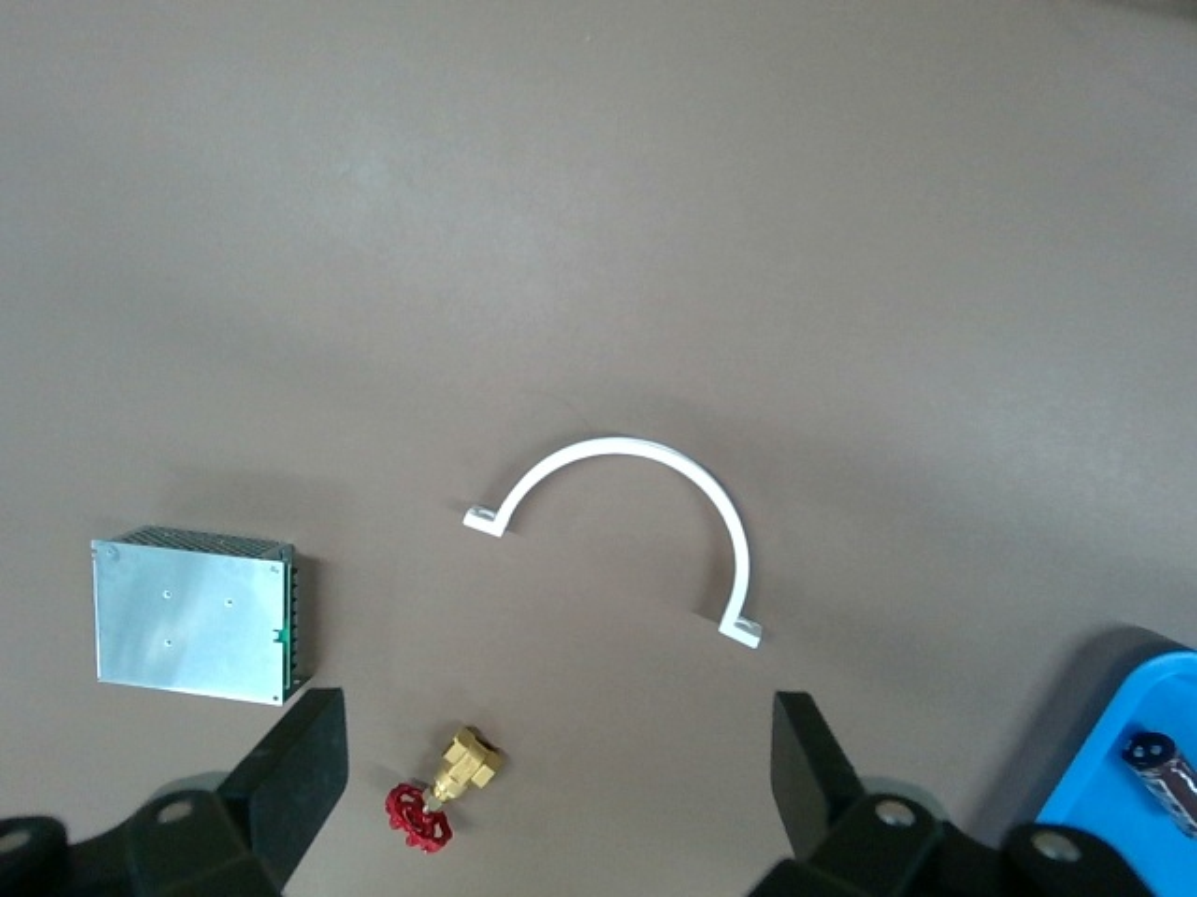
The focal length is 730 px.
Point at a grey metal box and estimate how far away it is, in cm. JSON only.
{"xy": [193, 606], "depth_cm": 46.2}
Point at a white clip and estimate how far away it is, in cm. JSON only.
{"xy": [489, 522], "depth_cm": 44.9}
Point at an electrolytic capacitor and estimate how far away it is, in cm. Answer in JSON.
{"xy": [1162, 767], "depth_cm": 43.1}
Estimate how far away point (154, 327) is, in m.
0.473
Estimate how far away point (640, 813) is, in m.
0.497
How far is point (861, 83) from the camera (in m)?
0.414
